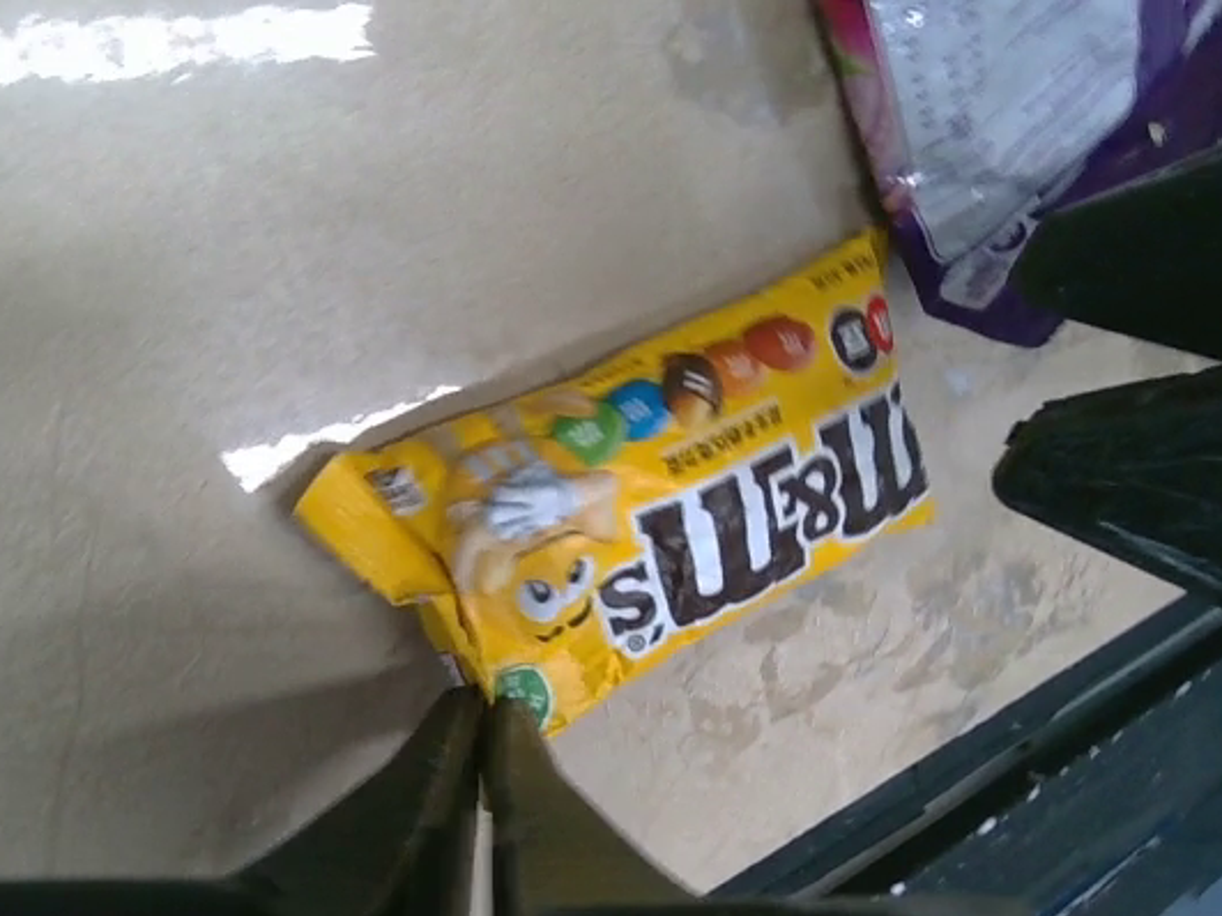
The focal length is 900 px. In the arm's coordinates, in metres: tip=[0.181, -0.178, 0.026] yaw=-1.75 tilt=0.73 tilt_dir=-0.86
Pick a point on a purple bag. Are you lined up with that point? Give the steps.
Purple bag: pixel (1004, 113)
Spot straight below the gripper: (442, 670)
Gap right in the image ≈ 0.108 m
Gap up in the image ≈ 0.099 m
Image right, in the arm's axes = (cos(yaw), sin(yaw)) = (cos(-1.75), sin(-1.75)) = (-0.178, -0.984)
Image up, in the arm's axes = (-sin(yaw), cos(yaw)) = (0.984, -0.178)
Move = gap right × image right + gap up × image up = 0.108 × (-0.178, -0.984) + 0.099 × (0.984, -0.178) = (0.078, -0.124) m
New position = tip + move = (0.181, -0.178) + (0.078, -0.124) = (0.259, -0.302) m
Distance to move = √(0.078² + (-0.124)²) = 0.146 m
Lined up (within 0.02 m)? 0.146 ≥ 0.02, so no
